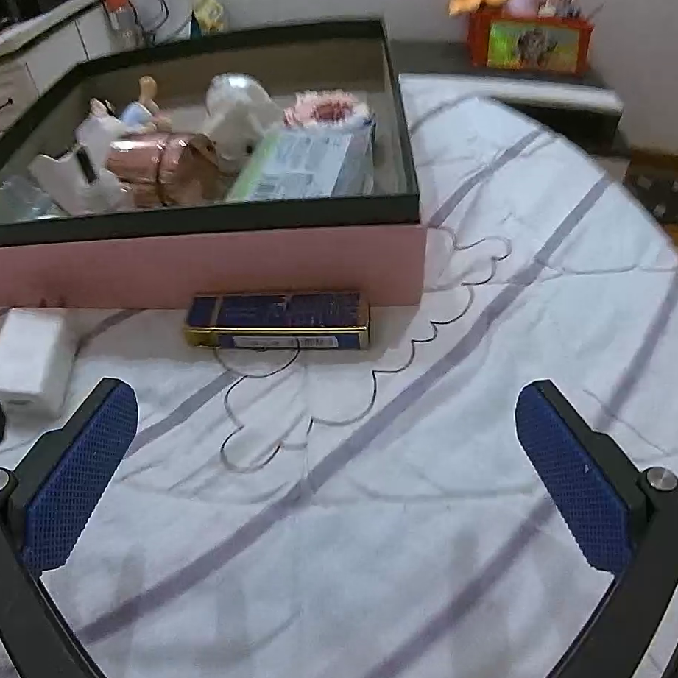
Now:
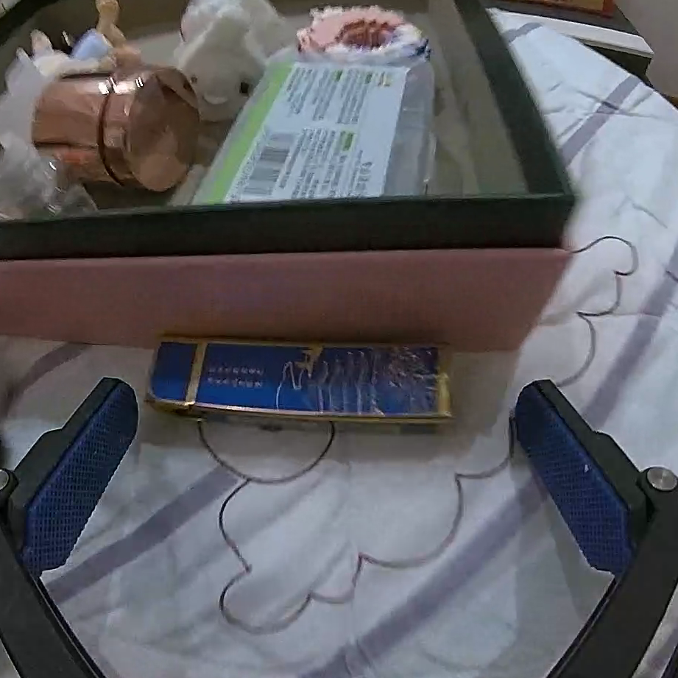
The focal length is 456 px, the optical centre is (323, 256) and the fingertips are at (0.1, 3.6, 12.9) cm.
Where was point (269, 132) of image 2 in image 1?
[264, 175]
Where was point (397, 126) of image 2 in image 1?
[341, 170]
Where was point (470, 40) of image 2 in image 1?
[395, 113]
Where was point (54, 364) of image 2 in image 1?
[113, 323]
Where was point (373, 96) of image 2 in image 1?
[328, 153]
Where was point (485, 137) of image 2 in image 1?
[398, 174]
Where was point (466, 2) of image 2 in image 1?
[396, 88]
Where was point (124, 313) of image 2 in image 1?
[168, 280]
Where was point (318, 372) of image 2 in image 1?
[289, 308]
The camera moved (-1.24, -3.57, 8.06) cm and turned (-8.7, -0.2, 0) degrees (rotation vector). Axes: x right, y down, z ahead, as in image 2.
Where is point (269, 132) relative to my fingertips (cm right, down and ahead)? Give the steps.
In image 1: (264, 175)
Lens distortion: small
Corrected for the turn = (264, 175) rotated by (8.7, 0.2, 0) degrees = (263, 101)
Shift in y = 101 − 132 = -31 px
Pixels from centre = 101 − 256 = -155 px
Depth = (focal length × move down − pixels from centre × move ahead) / shift = (456 × (-3.57) − (-155) × 8.06) / (-31) = (-1627.92 − (-1249.3)) / (-31) = -378.62 / (-31) = 12.2 cm
Right of the camera ≈ -1.5 cm
Down from the camera ≈ -3.5 cm
Offset = (right, down, depth) − fingertips = (-1.5, -3.5, 12.2) − (0.1, 3.6, 12.9) = (-1.6, -7.1, -0.7) cm
Would the fingertips close on that exact spot? no
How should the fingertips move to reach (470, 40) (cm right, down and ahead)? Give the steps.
In image 1: (395, 113)
Lens distortion: too large to triangulate
Depth ≈ 14.3 cm
Right of the camera ≈ 5.2 cm
Down from the camera ≈ -7.7 cm
Offset = (right, down, depth) − fingertips = (5.2, -7.7, 14.3) − (0.1, 3.6, 12.9) = (5.1, -11.3, 1.4) cm
Would the fingertips close on that exact spot? no
